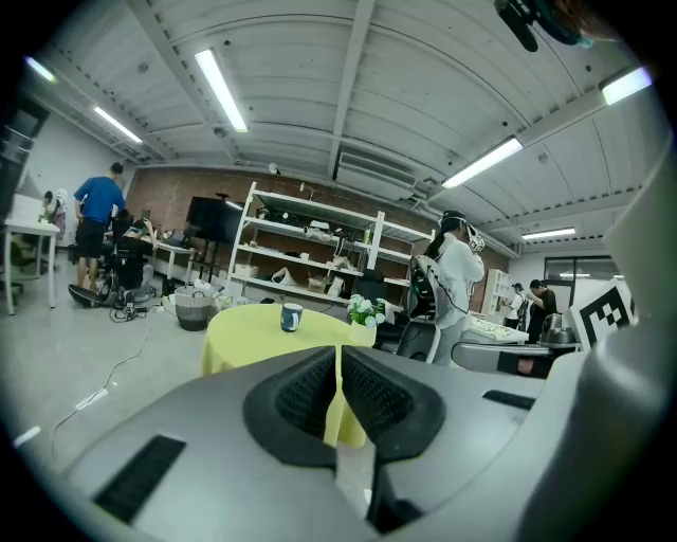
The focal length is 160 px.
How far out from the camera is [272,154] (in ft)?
9.552

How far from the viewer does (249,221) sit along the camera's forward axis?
237.6 centimetres

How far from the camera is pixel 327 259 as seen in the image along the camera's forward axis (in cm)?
315.6

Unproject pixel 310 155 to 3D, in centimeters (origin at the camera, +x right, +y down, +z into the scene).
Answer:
(-56.2, -230.4, 283.9)

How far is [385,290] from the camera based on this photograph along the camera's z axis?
244.3cm

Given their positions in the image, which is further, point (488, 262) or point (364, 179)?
point (488, 262)

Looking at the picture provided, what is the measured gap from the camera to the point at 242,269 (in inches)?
90.09

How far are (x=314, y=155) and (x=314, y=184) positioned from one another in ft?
2.031

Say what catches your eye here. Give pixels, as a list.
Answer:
- brick wall (158, 196)

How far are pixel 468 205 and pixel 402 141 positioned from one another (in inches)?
94.88

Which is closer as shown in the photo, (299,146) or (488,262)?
(299,146)

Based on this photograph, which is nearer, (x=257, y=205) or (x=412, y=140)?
(x=412, y=140)

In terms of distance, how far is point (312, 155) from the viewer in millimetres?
2827

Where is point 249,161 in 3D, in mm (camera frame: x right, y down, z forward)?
(-1978, -2383, 2911)

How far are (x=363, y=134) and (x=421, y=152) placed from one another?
1.003m

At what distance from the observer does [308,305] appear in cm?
305.3

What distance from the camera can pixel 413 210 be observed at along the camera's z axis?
3.345 m

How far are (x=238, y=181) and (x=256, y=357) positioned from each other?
391.8cm
